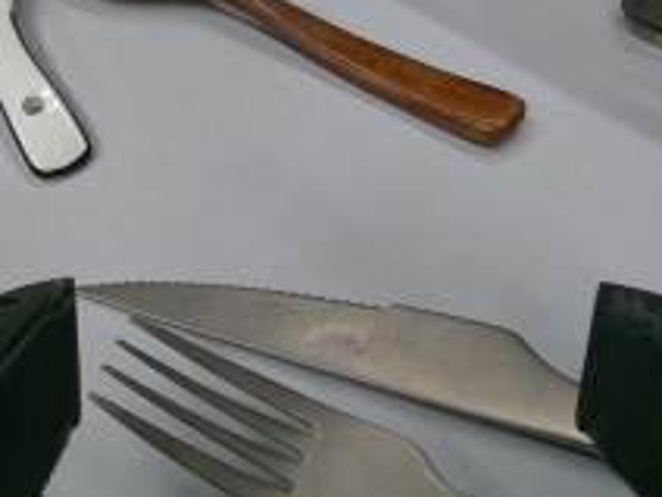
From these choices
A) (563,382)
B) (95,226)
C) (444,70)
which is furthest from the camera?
(444,70)

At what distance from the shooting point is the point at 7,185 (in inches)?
6.88

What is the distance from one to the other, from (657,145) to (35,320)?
15.1 cm

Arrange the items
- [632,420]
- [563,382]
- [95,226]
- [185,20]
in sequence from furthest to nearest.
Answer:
1. [185,20]
2. [95,226]
3. [563,382]
4. [632,420]

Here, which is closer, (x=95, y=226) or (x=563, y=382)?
(x=563, y=382)

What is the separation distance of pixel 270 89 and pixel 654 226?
103mm

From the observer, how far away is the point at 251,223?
0.162 m

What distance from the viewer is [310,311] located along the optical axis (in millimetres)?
146

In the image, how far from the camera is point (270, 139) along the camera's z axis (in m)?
0.179

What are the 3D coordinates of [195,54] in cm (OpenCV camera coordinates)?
(-4.1, -5.8, 20.3)

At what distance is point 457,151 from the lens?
0.565 feet

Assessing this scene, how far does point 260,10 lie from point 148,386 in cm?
11.8

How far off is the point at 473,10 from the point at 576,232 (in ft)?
0.278

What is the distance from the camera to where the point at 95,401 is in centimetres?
13.5

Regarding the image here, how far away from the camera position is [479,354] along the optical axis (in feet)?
0.450

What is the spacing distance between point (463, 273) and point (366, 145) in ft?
0.147

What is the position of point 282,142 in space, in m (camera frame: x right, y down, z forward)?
(-0.013, -0.028, 0.178)

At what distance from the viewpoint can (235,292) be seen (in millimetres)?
150

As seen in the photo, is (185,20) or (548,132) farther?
(185,20)

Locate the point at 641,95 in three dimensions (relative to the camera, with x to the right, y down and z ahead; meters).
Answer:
(0.078, -0.039, 0.182)

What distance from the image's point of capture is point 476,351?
13.8 centimetres
